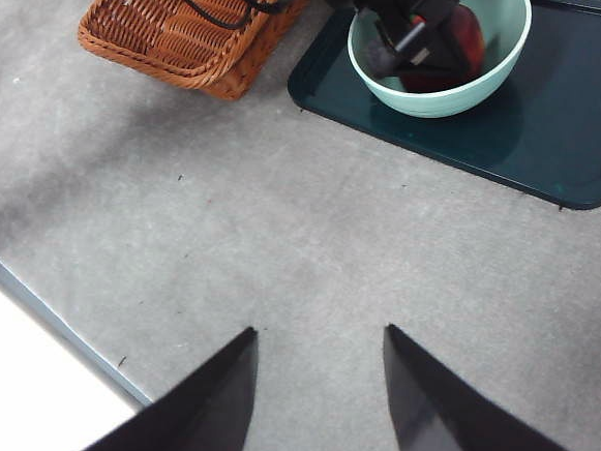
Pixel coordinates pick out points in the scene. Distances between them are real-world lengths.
- Based on this photo, what's the distance between point column 389, row 25 and point column 205, row 281?
- It's about 22.7cm.
- Report the point-to-point distance between point column 201, row 98 and point column 71, row 58.
- Somewhere around 20.9cm.
- Between point column 552, row 356 and point column 211, row 423, how far is it?
- About 24.7cm apart.
- Please report the distance between the lens and point column 201, row 98.
- Roughly 45.4cm.
- Tell which is farther away: point column 0, row 226 or point column 71, row 58.
- Point column 71, row 58 is the farther one.
- What is the depth value of point column 389, row 25?
- It's about 29.3cm away.
